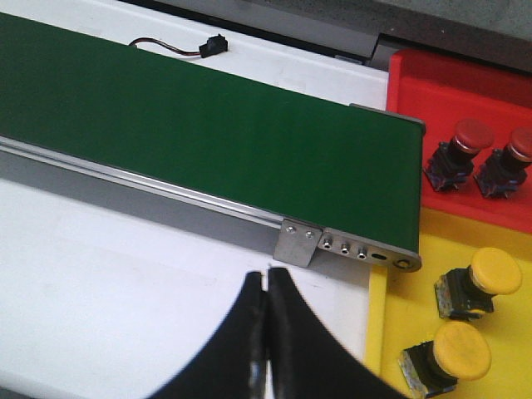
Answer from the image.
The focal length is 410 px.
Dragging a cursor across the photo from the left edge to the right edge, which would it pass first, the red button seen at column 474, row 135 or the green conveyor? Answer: the green conveyor
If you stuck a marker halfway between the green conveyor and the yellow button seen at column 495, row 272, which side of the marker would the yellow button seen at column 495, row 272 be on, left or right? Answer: right
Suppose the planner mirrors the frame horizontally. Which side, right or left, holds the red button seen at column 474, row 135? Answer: left
